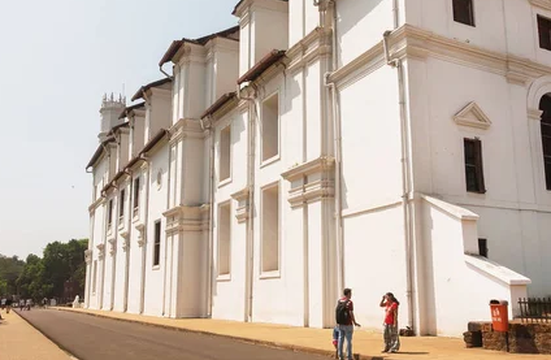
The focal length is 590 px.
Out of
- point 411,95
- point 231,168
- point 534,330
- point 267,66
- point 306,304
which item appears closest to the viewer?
point 534,330

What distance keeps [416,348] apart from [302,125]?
10164mm

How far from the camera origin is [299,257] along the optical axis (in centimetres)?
1998

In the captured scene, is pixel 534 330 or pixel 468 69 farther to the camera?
pixel 468 69

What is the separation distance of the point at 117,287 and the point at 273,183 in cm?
2414

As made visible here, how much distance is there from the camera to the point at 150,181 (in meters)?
36.5

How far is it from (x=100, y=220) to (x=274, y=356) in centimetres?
4366

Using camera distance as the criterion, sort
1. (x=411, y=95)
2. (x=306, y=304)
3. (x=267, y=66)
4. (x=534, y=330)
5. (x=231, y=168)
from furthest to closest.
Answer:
1. (x=231, y=168)
2. (x=267, y=66)
3. (x=306, y=304)
4. (x=411, y=95)
5. (x=534, y=330)

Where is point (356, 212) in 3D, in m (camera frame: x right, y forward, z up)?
(2.41, 17.65, -0.96)

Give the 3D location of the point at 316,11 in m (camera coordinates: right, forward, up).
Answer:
(1.44, 20.64, 5.94)

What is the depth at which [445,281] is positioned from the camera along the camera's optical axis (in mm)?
14366

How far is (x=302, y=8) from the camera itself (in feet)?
70.3

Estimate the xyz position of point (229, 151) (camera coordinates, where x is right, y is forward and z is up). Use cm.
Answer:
(-222, 2856, 138)

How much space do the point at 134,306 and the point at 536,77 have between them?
27.8m

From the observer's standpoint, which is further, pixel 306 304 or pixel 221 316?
pixel 221 316

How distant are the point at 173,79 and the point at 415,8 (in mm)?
19802

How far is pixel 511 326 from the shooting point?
1146cm

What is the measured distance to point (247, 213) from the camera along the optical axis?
2478 cm

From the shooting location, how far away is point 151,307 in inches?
1318

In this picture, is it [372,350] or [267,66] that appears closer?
[372,350]

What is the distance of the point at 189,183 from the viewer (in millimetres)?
30118

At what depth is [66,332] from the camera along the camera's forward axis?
2206cm

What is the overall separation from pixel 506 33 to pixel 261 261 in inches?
477
